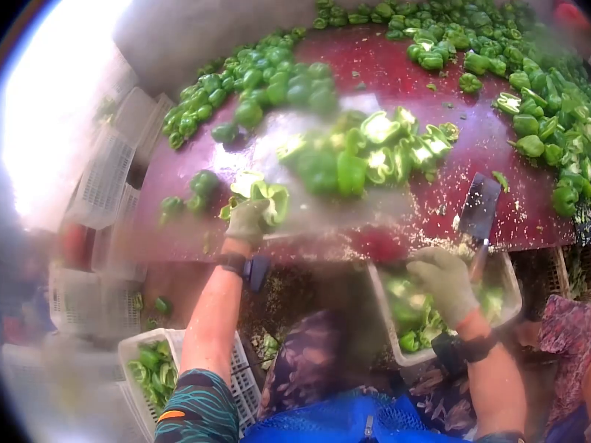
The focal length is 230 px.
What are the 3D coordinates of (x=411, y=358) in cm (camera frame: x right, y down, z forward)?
(24.8, 30.0, 38.3)

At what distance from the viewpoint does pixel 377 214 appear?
48.8 centimetres

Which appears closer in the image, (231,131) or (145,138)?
(231,131)

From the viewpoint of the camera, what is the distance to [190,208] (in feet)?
2.079

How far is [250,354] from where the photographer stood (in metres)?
0.733

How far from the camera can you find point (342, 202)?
0.523 metres

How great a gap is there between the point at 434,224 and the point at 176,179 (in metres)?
0.862

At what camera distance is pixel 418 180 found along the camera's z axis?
475 mm

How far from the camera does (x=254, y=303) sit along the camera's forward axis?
2.743 feet

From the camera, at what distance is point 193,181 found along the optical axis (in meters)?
0.628

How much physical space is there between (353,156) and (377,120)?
0.455 ft

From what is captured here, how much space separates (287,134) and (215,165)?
266 mm

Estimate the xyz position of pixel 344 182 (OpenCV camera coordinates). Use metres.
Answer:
(0.103, -0.085, 0.475)

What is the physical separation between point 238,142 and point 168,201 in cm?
31.1

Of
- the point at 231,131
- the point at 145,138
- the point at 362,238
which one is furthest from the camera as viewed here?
the point at 145,138

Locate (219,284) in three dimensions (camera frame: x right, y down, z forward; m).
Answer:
(-0.127, 0.102, 0.351)

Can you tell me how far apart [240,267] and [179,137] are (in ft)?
2.325

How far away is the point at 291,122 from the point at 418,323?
0.648 m

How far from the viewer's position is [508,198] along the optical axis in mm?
370

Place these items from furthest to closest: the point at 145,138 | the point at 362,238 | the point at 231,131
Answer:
the point at 145,138, the point at 231,131, the point at 362,238

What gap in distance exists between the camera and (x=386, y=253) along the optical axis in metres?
0.460

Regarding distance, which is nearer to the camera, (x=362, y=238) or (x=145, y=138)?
(x=362, y=238)
